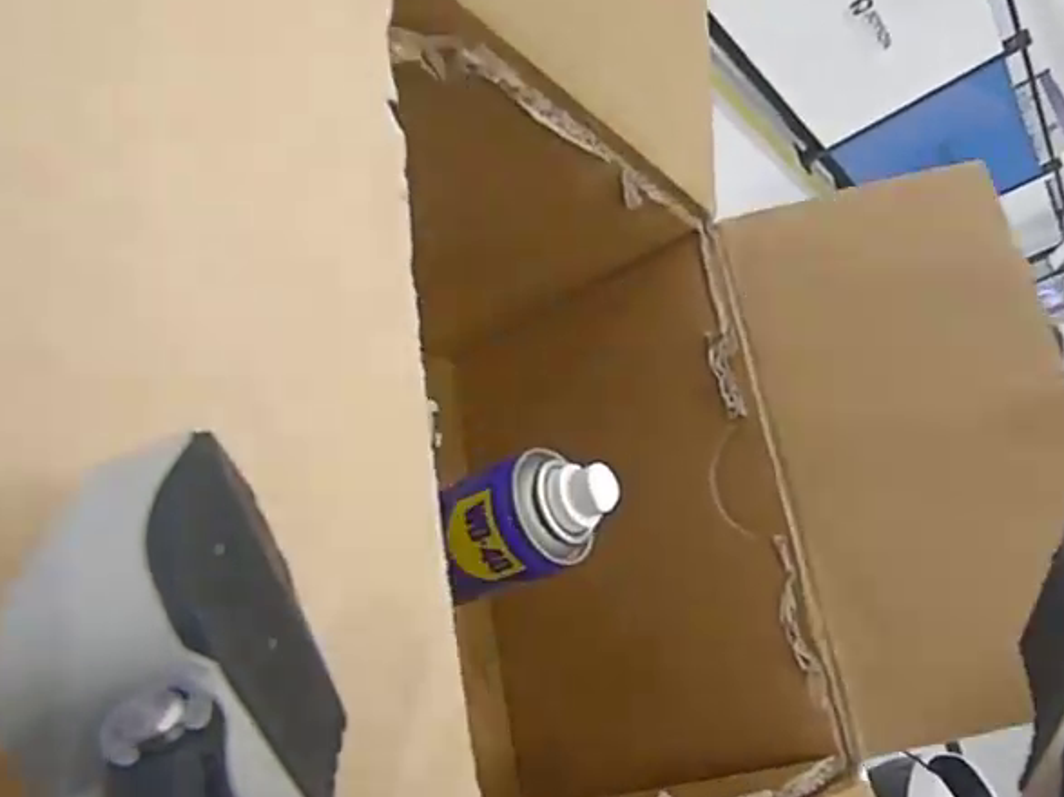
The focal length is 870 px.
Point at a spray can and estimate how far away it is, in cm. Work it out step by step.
Position in the image: (530, 533)
Endpoints: (507, 456), (548, 576)
Span in pixels = √((548 − 507)² + (576 − 456)²) = 127 px
Physical span ≈ 4.5 cm
Depth = focal length × physical span ÷ span in pixels = 870 × 4.5 ÷ 127 = 30.8 cm
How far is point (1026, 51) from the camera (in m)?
3.694
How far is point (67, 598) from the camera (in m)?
0.076
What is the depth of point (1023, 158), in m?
4.560
